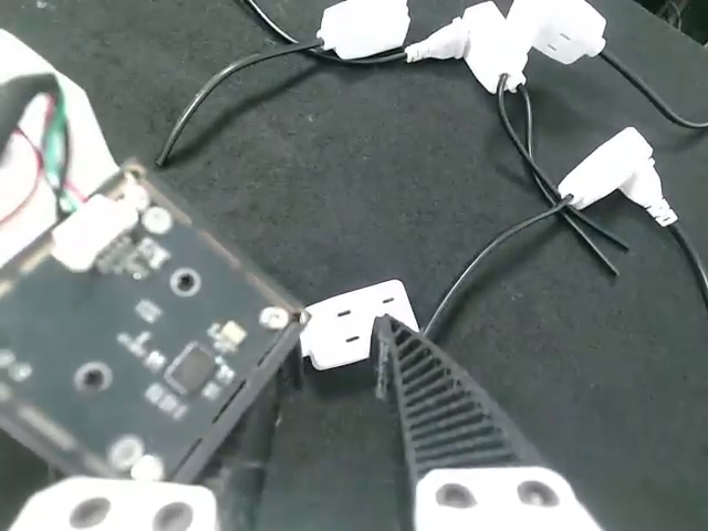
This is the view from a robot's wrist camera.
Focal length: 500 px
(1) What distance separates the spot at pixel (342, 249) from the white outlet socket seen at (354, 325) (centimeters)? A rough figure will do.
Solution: 4
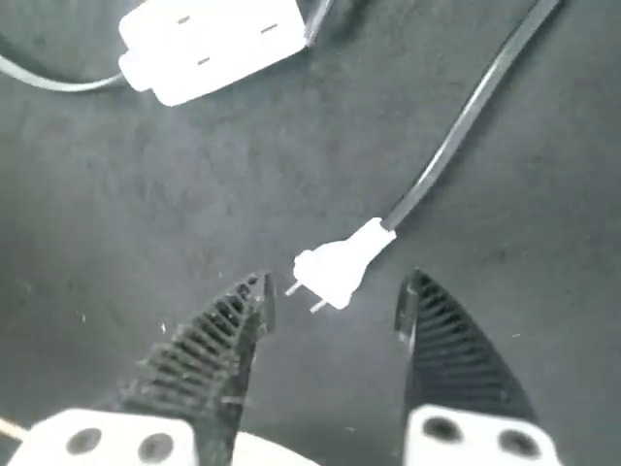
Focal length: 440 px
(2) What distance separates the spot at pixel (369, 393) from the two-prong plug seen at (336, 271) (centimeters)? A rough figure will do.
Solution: 7
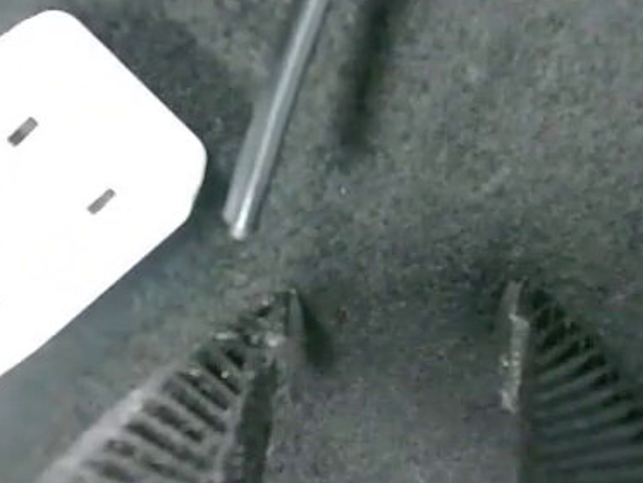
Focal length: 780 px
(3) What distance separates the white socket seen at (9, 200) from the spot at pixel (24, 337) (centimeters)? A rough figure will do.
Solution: 2
